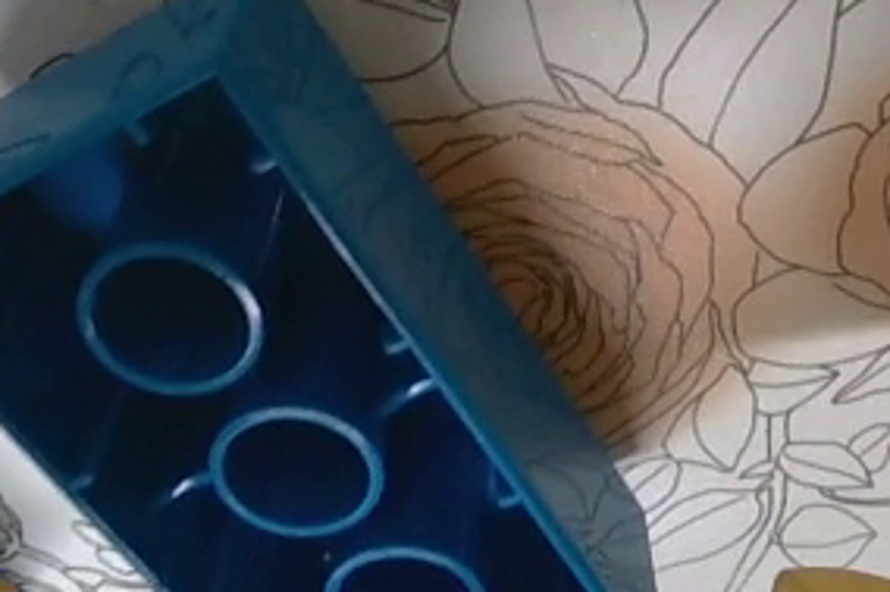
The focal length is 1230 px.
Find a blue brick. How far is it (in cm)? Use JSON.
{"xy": [236, 361], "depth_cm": 8.4}
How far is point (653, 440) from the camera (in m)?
0.11
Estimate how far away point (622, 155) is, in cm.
10.0
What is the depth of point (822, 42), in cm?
9.3
